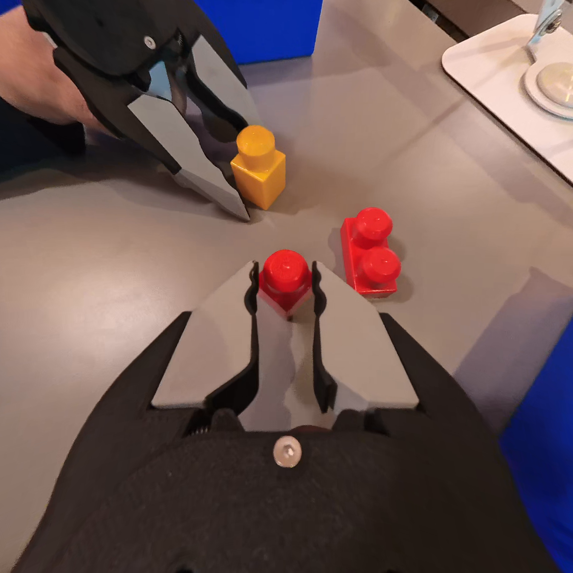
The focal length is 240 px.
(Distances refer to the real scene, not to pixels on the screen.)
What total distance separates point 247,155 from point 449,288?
187 millimetres

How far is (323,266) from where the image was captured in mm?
125

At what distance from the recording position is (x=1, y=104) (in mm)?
176

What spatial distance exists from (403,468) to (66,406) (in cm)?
22.0

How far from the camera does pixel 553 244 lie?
20.9cm

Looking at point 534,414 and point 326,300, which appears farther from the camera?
point 534,414

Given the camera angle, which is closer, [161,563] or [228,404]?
[161,563]

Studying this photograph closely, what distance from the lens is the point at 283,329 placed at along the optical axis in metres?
0.186

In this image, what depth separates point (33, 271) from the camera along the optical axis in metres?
0.196

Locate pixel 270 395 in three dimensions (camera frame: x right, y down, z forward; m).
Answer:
(-0.011, 0.078, 0.172)

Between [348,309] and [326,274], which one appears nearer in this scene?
[348,309]

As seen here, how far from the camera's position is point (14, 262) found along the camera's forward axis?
0.651 ft

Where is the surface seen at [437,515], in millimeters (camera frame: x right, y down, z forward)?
(26, 40, 41)

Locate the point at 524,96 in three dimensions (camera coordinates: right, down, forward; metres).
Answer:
(0.252, -0.201, 0.254)

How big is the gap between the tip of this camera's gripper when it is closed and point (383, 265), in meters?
0.065

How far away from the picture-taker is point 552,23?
0.254 metres

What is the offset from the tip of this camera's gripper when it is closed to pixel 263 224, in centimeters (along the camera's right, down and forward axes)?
(-2.0, -4.0, 6.0)

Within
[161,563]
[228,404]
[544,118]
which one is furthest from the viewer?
[544,118]

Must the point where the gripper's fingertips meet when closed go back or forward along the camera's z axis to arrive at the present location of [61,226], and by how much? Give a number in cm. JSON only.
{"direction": "forward", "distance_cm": 5.6}

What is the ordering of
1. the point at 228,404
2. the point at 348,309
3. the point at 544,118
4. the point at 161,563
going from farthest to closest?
the point at 544,118 → the point at 348,309 → the point at 228,404 → the point at 161,563

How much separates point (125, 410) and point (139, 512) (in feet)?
0.083

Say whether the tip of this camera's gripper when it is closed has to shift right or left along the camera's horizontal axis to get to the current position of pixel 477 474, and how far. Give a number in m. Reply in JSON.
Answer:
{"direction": "right", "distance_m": 0.040}

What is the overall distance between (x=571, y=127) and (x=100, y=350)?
1.571 feet

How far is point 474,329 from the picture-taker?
0.615 ft

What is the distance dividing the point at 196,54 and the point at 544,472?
0.317 metres

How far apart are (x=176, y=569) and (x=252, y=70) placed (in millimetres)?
365

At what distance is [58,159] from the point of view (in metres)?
0.229
